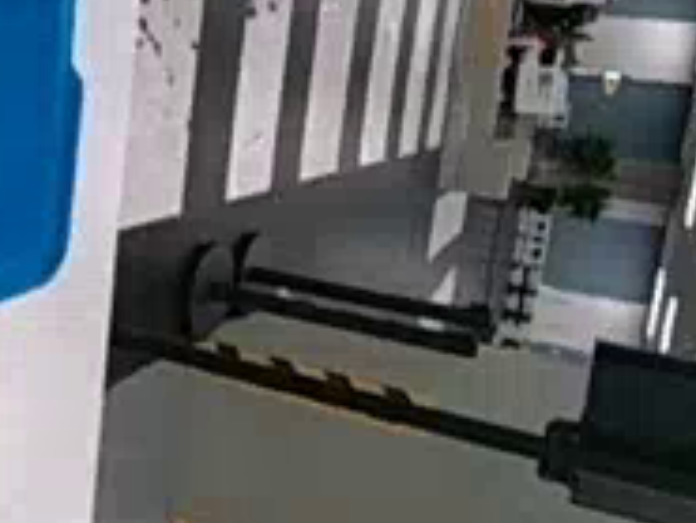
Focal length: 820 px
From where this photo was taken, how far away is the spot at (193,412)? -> 2720mm
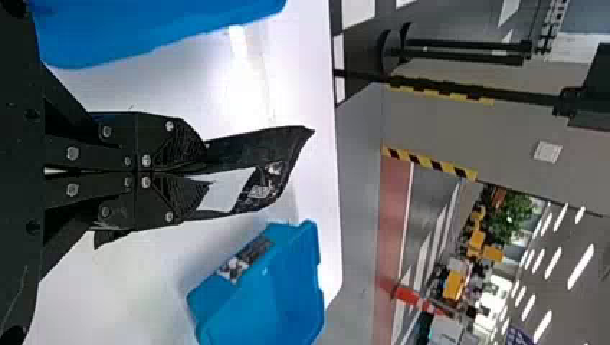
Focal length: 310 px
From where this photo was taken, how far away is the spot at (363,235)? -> 3136mm
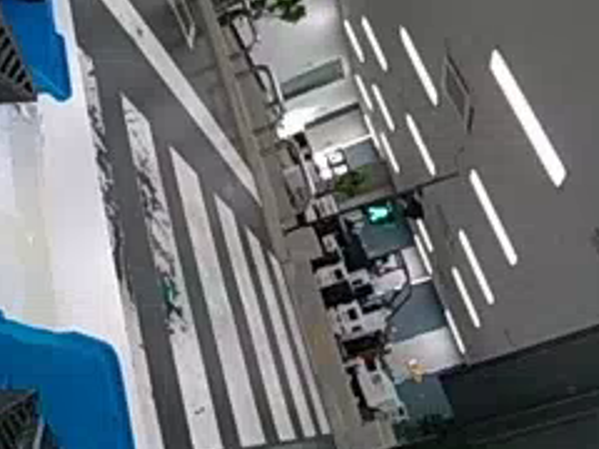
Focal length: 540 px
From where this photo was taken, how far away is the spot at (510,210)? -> 6115mm
